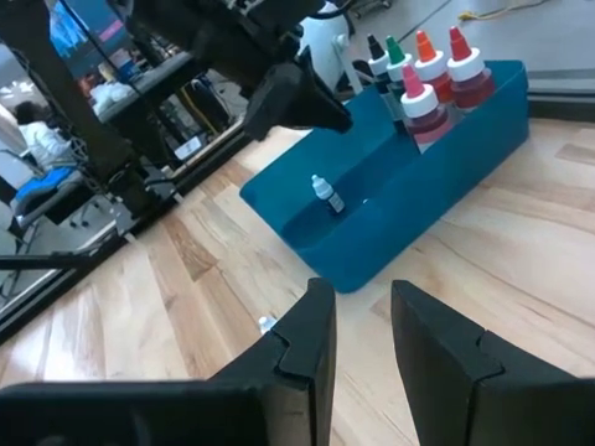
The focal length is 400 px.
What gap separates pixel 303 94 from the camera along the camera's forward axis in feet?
1.161

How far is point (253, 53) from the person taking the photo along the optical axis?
1.113ft

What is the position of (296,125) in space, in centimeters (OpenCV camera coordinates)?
(0.0, -8.9, 37.1)

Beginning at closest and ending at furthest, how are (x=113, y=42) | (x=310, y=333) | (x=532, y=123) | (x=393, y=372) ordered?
(x=310, y=333)
(x=393, y=372)
(x=532, y=123)
(x=113, y=42)

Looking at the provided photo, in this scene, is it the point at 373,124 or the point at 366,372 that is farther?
the point at 373,124

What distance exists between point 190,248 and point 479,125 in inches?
16.14

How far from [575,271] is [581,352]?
5.6cm

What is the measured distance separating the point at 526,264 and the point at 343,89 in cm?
41.2

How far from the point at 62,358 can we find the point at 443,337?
1.951 feet

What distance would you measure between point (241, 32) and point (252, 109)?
0.071m

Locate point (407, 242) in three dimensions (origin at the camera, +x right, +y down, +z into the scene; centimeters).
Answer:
(9.4, 1.6, 33.8)

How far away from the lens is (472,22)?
292.5 cm

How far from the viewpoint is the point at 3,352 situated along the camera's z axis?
665 millimetres

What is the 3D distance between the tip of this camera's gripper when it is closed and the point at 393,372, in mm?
179

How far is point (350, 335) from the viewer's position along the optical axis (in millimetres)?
305

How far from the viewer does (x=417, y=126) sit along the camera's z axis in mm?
323

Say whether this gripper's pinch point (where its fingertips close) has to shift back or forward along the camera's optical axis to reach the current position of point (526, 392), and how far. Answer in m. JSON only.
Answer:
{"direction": "back", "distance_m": 0.063}

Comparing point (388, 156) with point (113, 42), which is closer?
point (388, 156)

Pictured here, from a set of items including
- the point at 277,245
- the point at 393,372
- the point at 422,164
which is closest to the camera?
the point at 393,372

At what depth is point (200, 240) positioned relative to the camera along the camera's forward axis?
1.888 ft

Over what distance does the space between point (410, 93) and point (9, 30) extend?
47.8 cm

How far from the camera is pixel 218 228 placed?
57.3cm

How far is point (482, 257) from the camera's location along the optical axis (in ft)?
0.948

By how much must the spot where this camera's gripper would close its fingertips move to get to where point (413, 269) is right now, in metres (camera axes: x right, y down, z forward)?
(0.075, 0.018, 0.210)

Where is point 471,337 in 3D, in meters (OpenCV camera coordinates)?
(0.031, 0.021, 0.070)

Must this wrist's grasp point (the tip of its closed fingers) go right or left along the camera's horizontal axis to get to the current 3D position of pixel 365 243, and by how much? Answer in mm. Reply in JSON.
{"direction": "right", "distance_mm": 36}

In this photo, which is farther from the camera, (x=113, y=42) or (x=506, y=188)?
(x=113, y=42)
